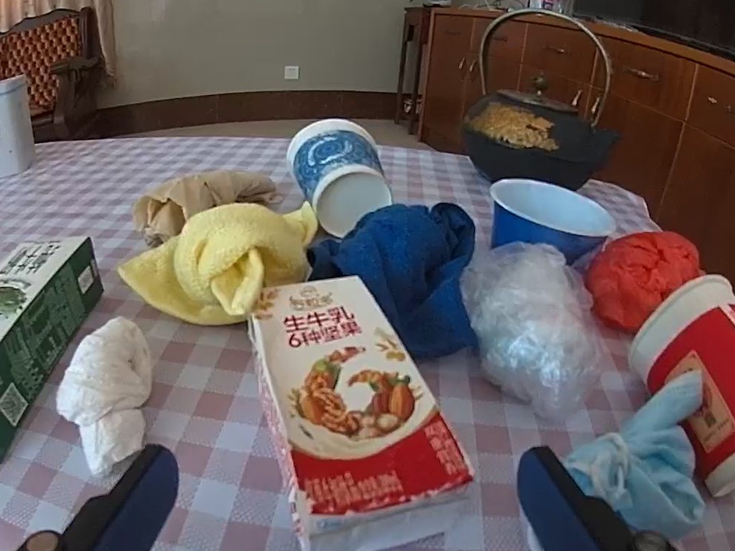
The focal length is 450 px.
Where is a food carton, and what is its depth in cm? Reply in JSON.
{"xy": [378, 470], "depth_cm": 12.1}
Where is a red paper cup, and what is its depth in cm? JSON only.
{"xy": [699, 328], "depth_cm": 14.4}
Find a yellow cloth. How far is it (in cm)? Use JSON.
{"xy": [207, 275], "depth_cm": 17.7}
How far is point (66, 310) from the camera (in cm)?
19.7
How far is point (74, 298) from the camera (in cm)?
20.5
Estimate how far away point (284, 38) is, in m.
2.193
